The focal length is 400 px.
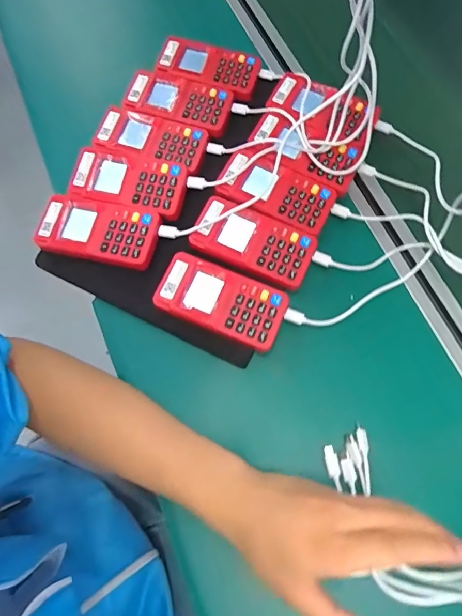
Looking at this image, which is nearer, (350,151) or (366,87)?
(366,87)

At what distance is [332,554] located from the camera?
25.7cm

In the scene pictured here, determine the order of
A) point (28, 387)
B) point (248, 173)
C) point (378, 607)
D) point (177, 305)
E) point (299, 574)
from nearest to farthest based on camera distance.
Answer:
1. point (299, 574)
2. point (28, 387)
3. point (177, 305)
4. point (248, 173)
5. point (378, 607)

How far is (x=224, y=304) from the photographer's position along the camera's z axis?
379 millimetres

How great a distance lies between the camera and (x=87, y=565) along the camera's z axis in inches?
15.30

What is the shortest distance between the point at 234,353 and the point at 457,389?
0.768 ft

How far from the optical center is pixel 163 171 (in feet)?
1.359

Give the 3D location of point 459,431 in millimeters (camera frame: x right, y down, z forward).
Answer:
(237, 128, 416)

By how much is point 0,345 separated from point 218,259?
204 millimetres

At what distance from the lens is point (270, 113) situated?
447 millimetres

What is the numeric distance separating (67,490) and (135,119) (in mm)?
412

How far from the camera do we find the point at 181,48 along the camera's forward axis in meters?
0.479

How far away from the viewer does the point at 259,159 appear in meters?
0.429

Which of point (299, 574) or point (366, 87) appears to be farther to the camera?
point (366, 87)

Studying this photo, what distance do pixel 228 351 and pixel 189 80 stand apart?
32.4 cm

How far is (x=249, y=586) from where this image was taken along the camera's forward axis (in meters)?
0.522

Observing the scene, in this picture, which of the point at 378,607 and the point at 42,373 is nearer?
the point at 42,373

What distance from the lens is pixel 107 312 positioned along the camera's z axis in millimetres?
409

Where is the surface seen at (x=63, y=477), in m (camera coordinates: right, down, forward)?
(-0.187, 0.190, 0.447)

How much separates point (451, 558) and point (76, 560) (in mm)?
329

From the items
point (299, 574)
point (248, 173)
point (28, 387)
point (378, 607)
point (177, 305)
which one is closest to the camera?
point (299, 574)

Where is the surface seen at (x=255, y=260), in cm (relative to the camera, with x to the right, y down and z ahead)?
(2.4, -4.6, 39.4)

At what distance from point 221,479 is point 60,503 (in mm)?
209
